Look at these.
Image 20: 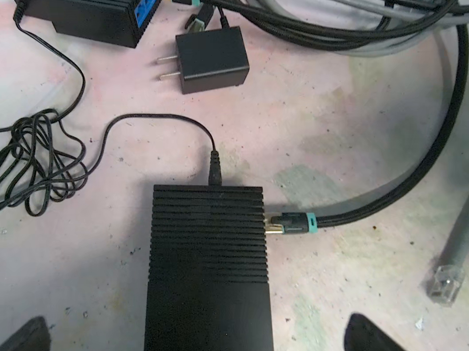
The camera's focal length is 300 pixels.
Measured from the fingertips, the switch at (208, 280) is 7.0 centimeters away.
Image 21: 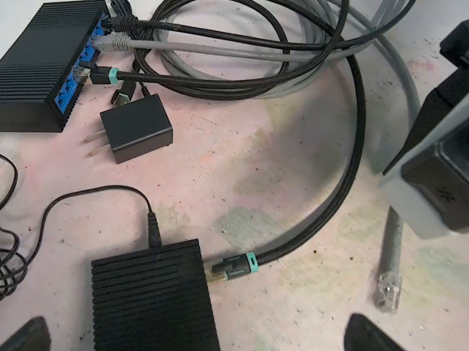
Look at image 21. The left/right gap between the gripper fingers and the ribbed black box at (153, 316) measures 2.1 centimeters left.
